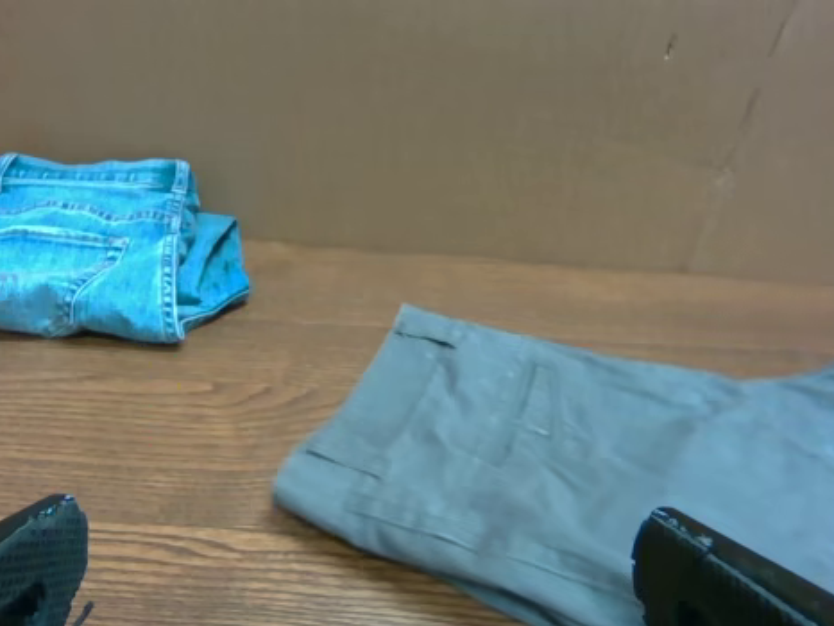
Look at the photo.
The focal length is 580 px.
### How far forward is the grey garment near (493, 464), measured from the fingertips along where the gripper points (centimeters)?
19 centimeters.

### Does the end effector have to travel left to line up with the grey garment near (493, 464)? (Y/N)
N.

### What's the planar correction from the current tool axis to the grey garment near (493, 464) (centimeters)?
7 centimeters right, then 14 centimeters down.

